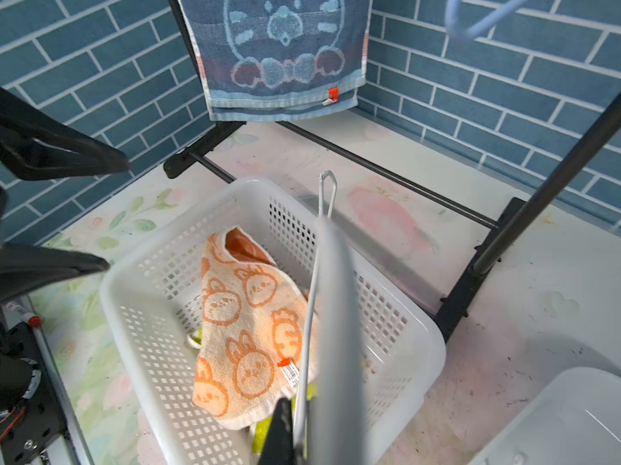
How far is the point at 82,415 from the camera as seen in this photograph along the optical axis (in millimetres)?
366

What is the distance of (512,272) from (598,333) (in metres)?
0.11

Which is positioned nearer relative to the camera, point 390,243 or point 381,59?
point 390,243

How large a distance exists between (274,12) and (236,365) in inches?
15.67

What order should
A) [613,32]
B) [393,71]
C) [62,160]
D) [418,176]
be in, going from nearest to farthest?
[62,160], [613,32], [418,176], [393,71]

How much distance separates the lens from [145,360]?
1.024ft

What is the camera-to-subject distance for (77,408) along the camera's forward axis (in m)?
0.37

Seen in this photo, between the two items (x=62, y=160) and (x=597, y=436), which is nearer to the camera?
(x=62, y=160)

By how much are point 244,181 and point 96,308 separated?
31.5cm

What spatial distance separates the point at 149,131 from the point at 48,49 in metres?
0.21

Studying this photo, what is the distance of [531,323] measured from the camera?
1.301 feet

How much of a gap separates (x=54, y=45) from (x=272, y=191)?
43.8cm

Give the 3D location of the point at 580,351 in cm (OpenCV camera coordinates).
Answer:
(33.0, 13.7, 37.3)

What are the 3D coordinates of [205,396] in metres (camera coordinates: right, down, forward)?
(-0.111, 0.161, 0.293)

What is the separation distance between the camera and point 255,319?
1.131ft

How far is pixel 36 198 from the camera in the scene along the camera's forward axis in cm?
54.2

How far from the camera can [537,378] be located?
0.36 meters

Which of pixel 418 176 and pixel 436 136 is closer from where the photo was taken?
pixel 418 176

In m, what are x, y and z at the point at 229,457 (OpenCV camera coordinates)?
(-0.088, 0.225, 0.298)

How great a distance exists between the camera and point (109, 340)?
422 mm

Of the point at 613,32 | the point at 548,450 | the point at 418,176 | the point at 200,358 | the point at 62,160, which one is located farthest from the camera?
the point at 418,176

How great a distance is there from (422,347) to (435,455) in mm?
126

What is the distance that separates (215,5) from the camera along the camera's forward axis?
353 millimetres
